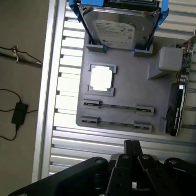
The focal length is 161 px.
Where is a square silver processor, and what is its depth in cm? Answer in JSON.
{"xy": [101, 77], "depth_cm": 32.7}
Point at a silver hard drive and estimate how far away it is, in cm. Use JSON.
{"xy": [117, 30], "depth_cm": 24.3}
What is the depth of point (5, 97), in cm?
120.2
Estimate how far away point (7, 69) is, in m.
1.194
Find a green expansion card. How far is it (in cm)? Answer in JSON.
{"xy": [175, 110], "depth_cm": 26.9}
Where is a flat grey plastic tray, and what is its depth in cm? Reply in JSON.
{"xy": [128, 87], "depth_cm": 33.9}
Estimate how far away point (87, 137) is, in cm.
35.3
